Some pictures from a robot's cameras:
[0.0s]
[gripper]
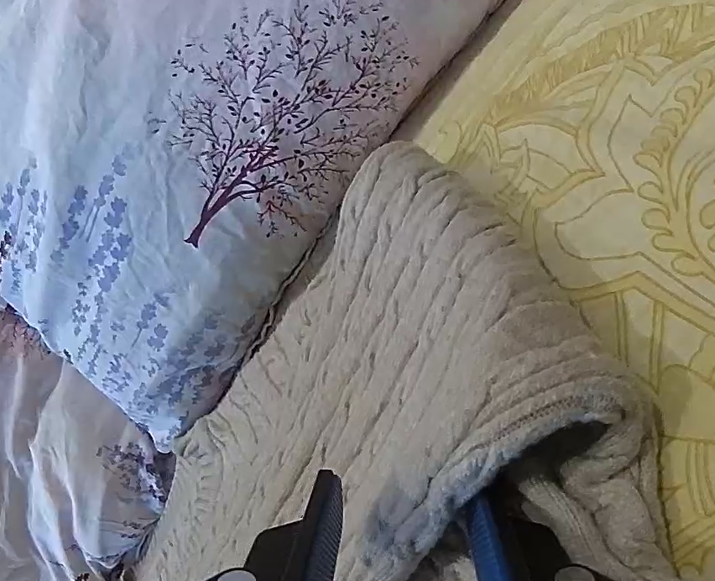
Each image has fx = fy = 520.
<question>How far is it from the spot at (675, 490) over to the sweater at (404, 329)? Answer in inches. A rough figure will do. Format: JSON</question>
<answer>{"estimate_in": 4}</answer>
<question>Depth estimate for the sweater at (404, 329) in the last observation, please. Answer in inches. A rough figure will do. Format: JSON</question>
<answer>{"estimate_in": 6}</answer>
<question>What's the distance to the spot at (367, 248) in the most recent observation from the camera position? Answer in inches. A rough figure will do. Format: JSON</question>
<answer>{"estimate_in": 7}</answer>
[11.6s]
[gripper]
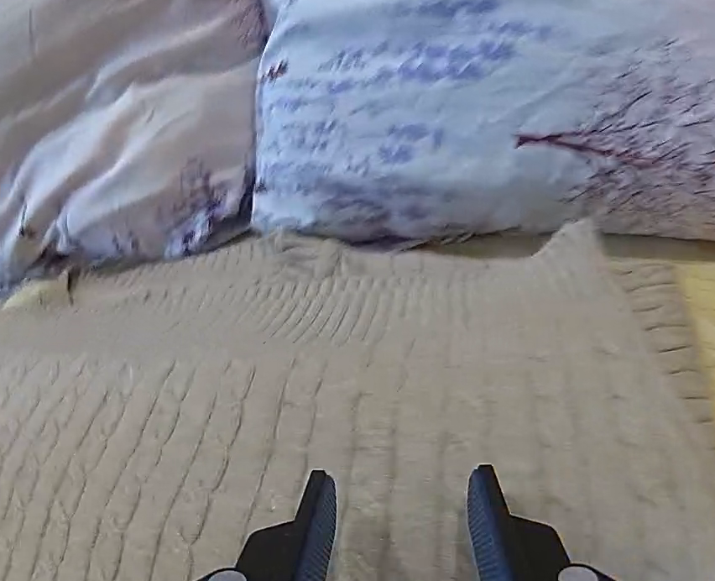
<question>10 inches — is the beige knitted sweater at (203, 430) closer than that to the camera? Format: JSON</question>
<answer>{"estimate": true}</answer>
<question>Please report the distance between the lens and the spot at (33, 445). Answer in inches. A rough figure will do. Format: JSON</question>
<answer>{"estimate_in": 7}</answer>
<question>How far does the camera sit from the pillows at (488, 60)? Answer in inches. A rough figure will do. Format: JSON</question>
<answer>{"estimate_in": 9}</answer>
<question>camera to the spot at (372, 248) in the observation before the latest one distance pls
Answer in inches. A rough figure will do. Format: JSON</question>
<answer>{"estimate_in": 7}</answer>
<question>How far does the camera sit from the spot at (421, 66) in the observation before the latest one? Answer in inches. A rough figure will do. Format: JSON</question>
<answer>{"estimate_in": 9}</answer>
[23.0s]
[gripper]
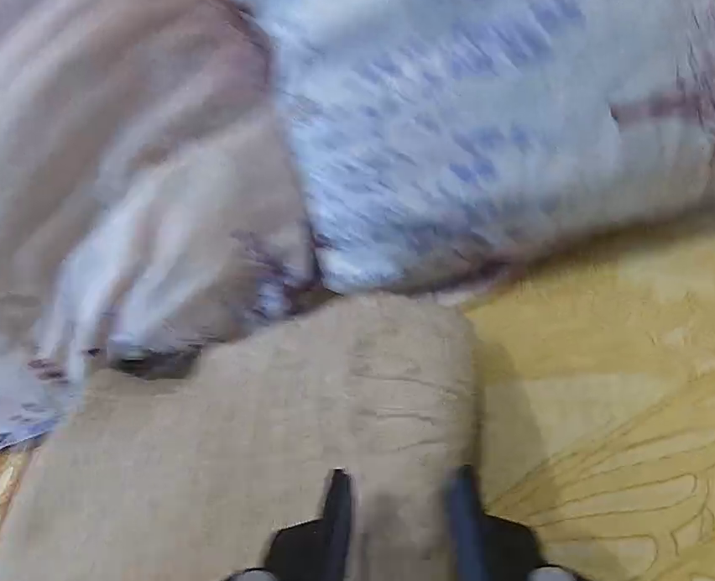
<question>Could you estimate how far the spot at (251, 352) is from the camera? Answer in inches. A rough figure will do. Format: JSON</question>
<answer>{"estimate_in": 8}</answer>
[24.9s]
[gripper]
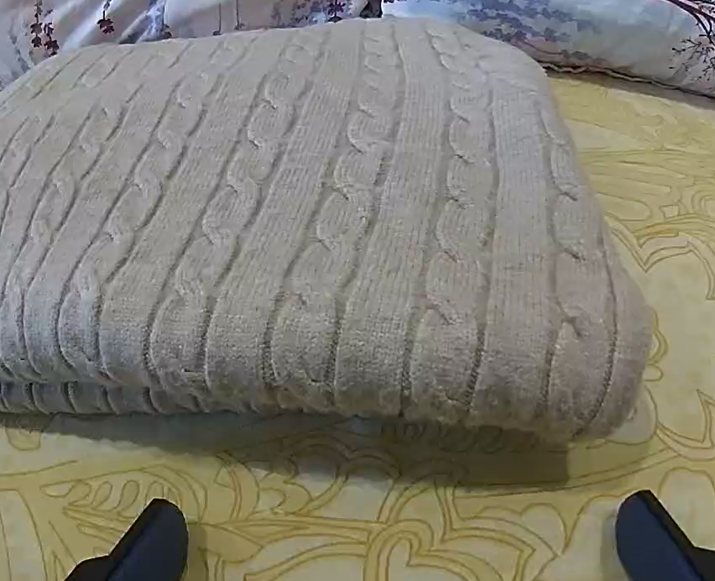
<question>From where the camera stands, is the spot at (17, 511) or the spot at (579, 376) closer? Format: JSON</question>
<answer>{"estimate": "spot at (579, 376)"}</answer>
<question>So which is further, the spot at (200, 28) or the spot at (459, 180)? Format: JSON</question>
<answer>{"estimate": "spot at (200, 28)"}</answer>
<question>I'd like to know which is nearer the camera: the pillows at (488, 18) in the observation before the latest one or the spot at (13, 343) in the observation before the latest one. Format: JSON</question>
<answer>{"estimate": "pillows at (488, 18) in the observation before the latest one"}</answer>
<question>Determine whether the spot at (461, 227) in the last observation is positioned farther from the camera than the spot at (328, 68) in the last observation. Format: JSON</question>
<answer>{"estimate": false}</answer>
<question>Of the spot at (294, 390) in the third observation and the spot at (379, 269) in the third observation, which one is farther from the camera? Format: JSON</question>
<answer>{"estimate": "spot at (379, 269) in the third observation"}</answer>
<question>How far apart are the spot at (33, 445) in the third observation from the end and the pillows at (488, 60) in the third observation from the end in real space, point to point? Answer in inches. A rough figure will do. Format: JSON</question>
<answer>{"estimate_in": 10}</answer>
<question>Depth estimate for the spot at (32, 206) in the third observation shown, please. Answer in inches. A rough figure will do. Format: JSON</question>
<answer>{"estimate_in": 11}</answer>
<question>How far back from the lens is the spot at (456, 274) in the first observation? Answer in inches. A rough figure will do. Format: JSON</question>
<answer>{"estimate_in": 6}</answer>
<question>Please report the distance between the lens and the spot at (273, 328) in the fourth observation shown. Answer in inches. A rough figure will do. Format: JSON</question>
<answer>{"estimate_in": 4}</answer>
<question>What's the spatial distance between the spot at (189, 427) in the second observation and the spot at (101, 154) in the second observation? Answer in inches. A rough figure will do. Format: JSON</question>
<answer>{"estimate_in": 8}</answer>
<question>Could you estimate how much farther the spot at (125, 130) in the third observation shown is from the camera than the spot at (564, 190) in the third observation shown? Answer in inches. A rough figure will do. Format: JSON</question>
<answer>{"estimate_in": 3}</answer>
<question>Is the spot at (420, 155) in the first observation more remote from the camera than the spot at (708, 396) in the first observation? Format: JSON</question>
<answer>{"estimate": true}</answer>
